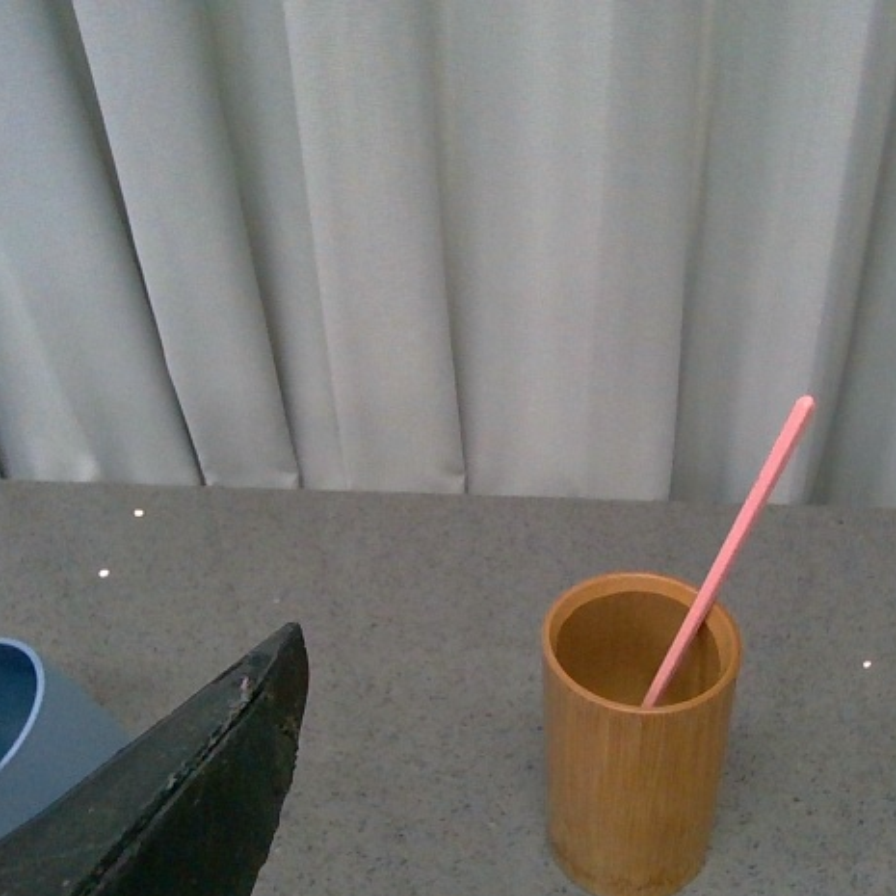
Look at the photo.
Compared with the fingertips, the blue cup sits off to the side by 22.4 cm to the left.
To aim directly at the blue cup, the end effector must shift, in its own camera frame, down.
